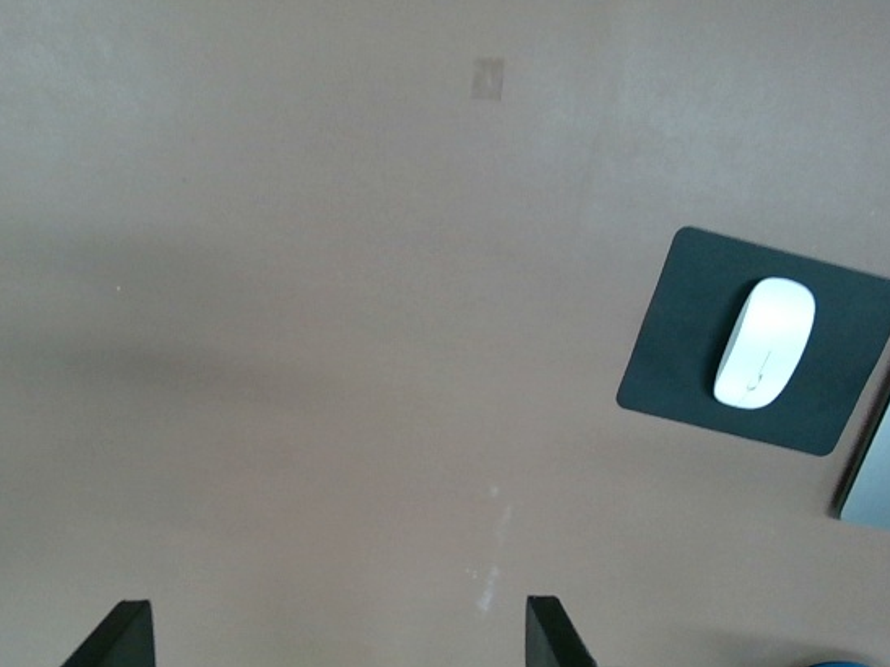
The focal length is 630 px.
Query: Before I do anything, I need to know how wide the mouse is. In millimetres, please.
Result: 60 mm
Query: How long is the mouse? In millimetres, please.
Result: 111 mm
